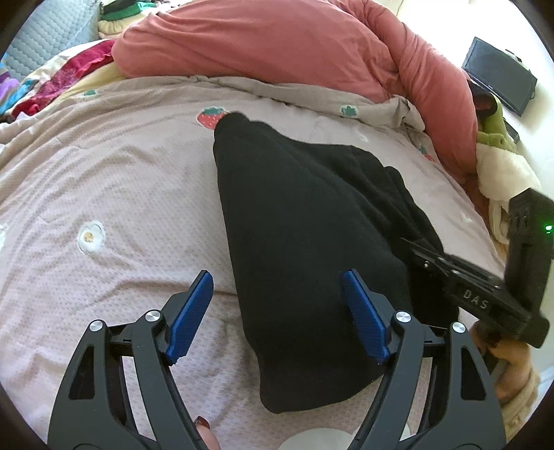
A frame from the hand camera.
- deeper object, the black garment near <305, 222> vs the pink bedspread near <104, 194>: The pink bedspread.
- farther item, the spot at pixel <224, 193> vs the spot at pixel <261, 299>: The spot at pixel <224, 193>.
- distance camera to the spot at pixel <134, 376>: 8.9 centimetres.
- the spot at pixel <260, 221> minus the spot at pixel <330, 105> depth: -23.3 centimetres.
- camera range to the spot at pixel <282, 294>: 10.9 centimetres.
